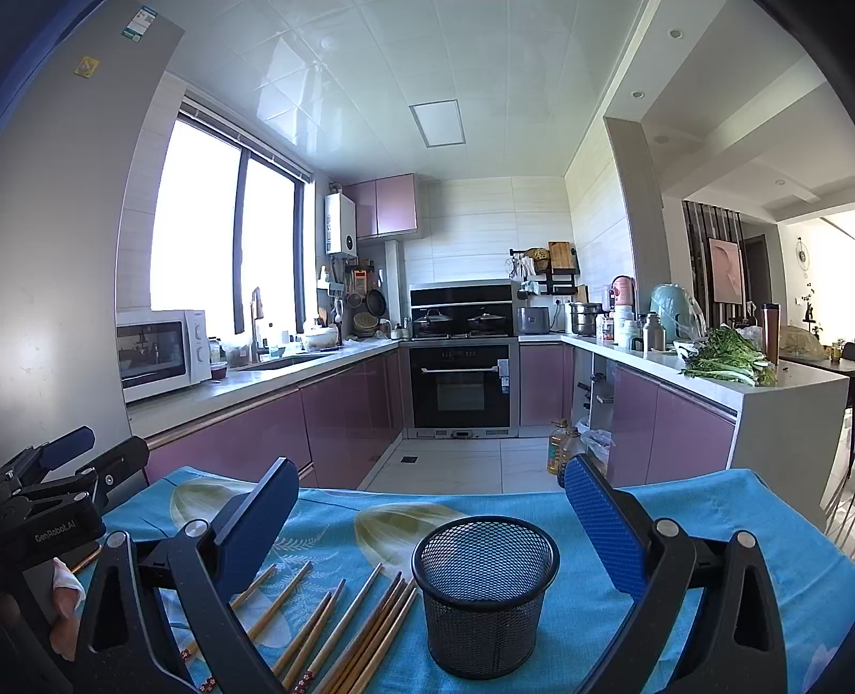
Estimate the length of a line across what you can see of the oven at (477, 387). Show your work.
True size ≈ 88.7 cm
Opposite edges: (404, 388), (518, 387)
Apparent size = √((518 − 404)² + (388 − 387)²) = 114 px
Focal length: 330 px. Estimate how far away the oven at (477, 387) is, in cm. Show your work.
Depth = focal length × true size ÷ apparent size = 330 × 88.7 ÷ 114 = 256.8 cm
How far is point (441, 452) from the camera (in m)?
2.347
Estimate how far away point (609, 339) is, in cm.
172.9
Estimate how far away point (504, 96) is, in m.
1.427
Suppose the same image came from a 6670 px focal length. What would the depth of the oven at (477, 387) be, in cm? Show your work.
Depth = focal length × true size ÷ apparent size = 6670 × 88.7 ÷ 114 = 5189.7 cm
